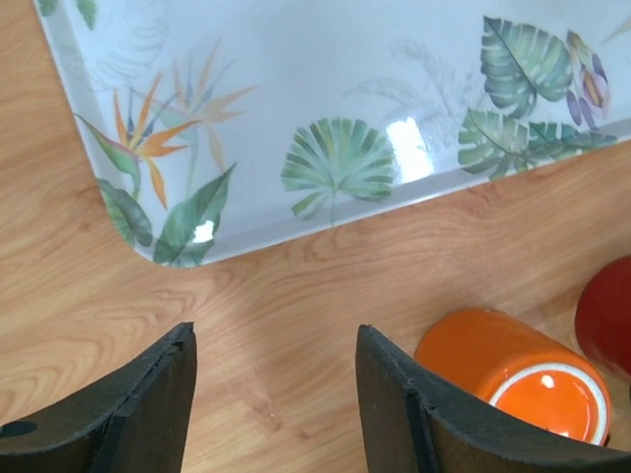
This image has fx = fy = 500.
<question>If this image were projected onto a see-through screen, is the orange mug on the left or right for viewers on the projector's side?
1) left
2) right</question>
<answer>2</answer>
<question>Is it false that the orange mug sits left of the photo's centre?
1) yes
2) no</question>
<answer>1</answer>
